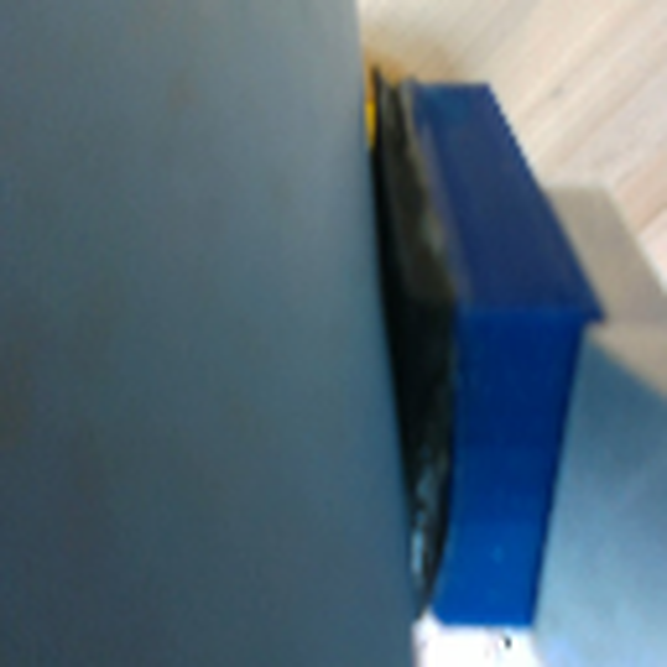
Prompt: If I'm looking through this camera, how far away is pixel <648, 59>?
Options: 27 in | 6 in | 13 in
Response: 13 in

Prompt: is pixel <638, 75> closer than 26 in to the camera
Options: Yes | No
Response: Yes

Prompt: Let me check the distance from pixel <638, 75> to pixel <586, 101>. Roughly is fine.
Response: 1 in

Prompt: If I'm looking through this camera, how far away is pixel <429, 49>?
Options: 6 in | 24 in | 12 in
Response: 12 in

